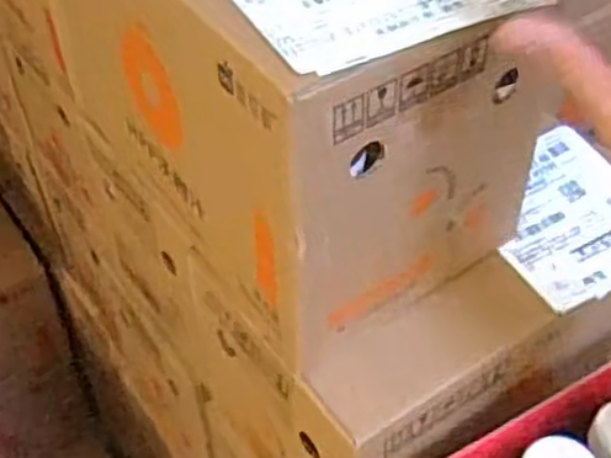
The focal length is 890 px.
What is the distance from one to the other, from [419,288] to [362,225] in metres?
0.091

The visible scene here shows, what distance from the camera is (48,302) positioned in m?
1.084

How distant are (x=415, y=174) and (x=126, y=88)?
0.194 meters

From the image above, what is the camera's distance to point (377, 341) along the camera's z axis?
492mm

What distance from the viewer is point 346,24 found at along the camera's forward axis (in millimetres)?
370

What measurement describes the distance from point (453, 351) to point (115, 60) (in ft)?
0.840

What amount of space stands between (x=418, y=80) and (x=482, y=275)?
0.591 ft

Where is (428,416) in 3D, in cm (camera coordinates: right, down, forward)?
(6.6, 10.0, 48.3)

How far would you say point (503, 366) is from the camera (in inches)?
19.78

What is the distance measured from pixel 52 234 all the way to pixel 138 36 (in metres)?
0.563

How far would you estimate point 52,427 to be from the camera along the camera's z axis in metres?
1.160

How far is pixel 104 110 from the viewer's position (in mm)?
589

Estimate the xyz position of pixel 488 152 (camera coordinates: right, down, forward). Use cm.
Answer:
(9.5, -4.0, 45.9)

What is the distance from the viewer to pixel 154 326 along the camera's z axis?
2.361 feet

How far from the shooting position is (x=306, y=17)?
37.4 cm

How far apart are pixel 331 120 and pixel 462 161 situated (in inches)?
4.34

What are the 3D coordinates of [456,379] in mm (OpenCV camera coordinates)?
(82, 81, 490)

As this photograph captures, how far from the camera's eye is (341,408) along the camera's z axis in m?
0.466
